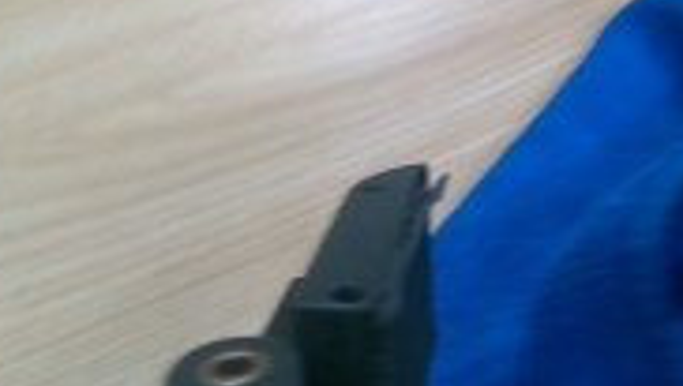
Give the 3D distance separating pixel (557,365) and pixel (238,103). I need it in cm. 9.6 centimetres
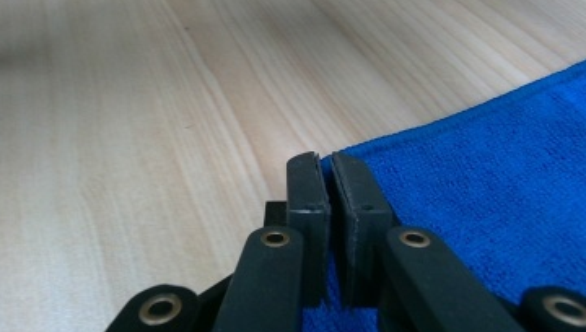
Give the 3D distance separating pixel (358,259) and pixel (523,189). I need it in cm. 6.6 centimetres
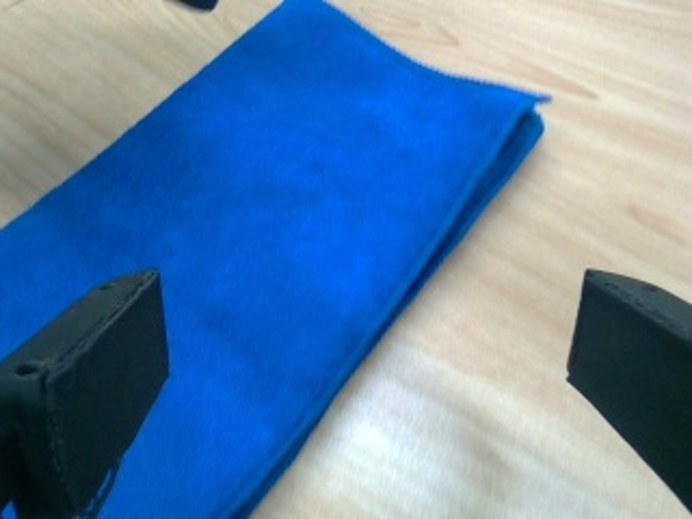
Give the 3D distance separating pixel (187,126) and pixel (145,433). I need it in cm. 13.6 centimetres
